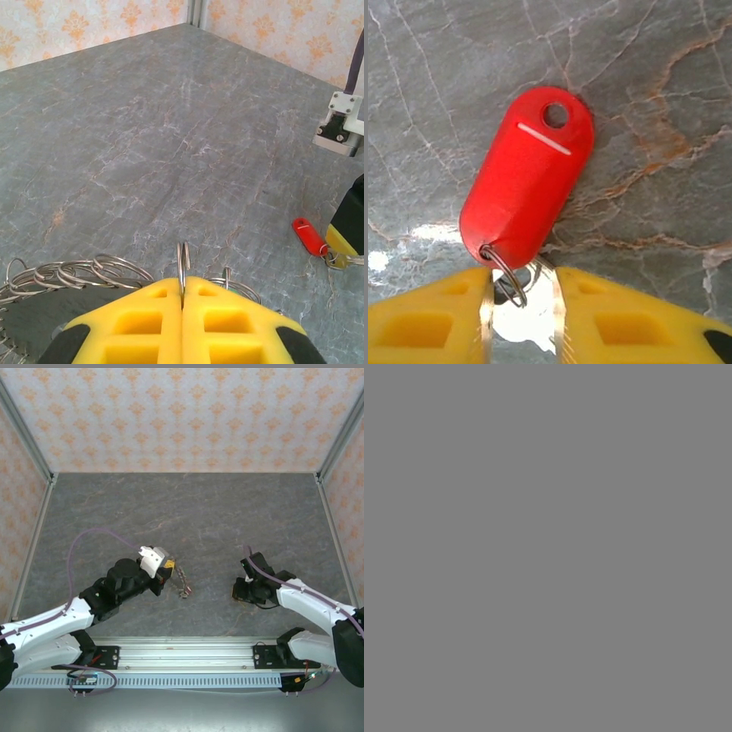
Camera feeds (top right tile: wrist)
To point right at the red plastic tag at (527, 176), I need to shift 1 mm right and 22 mm up.
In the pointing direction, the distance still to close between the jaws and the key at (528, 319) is 8 mm.
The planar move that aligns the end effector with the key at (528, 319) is 1 mm right and 21 mm down.
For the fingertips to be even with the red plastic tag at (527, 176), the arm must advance 12 mm.
